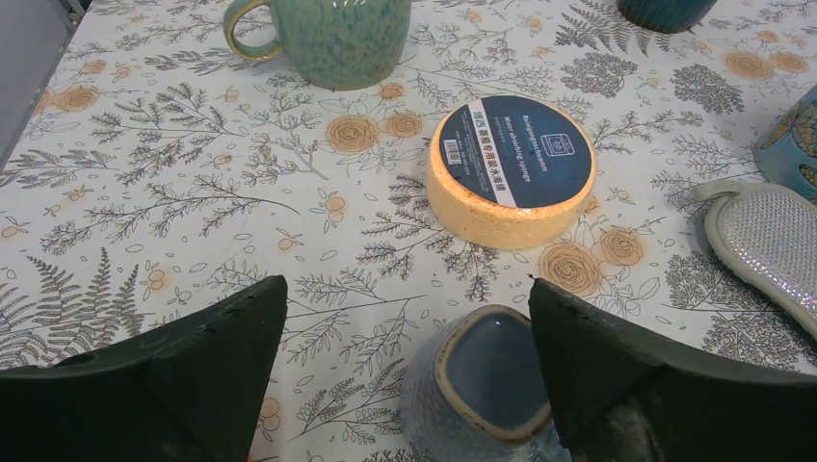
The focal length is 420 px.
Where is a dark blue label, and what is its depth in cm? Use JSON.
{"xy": [514, 149], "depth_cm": 25.8}
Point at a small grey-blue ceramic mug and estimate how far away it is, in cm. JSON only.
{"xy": [679, 18], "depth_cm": 37.8}
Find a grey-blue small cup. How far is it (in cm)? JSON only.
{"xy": [475, 404], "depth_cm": 13.4}
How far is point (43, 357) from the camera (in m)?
0.22
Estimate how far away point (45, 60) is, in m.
0.35
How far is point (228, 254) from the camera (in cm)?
25.9
